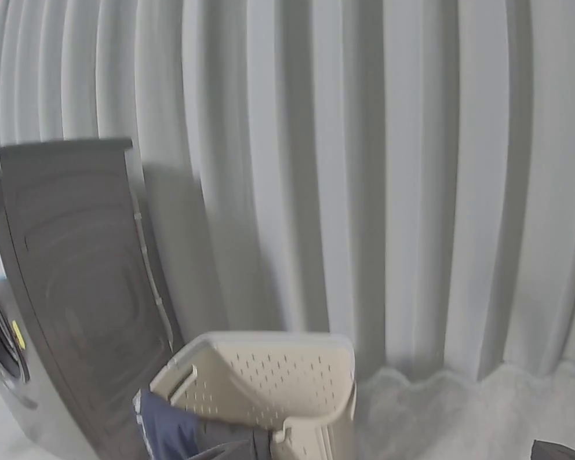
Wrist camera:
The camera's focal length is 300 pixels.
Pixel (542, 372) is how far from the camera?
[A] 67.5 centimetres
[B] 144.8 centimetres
[A]
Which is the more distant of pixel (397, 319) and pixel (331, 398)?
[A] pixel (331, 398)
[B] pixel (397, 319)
[B]
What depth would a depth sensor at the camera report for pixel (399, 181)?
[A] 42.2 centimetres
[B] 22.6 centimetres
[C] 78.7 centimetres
[C]
